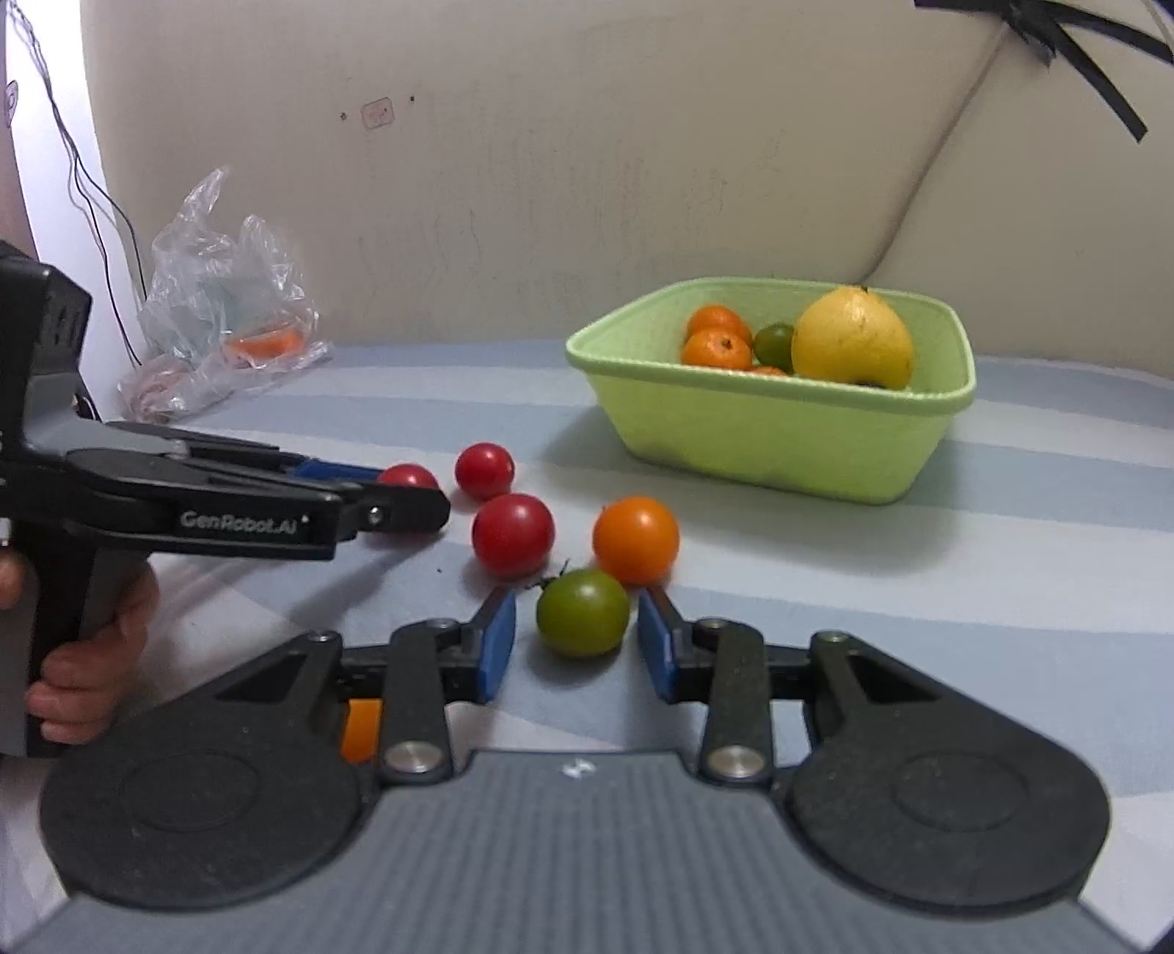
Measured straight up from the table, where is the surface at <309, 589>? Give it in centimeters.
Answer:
0.0
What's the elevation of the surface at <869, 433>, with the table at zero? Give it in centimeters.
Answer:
4.1
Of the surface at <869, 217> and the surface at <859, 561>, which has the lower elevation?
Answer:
surface at <859, 561>
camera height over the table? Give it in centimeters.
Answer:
13.8
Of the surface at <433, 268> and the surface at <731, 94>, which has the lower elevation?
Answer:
surface at <433, 268>
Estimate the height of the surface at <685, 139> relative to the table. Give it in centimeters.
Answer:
14.5
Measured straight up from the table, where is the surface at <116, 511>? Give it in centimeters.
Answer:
9.2
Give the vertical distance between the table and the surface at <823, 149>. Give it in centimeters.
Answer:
13.7
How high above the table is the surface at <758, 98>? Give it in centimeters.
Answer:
17.3
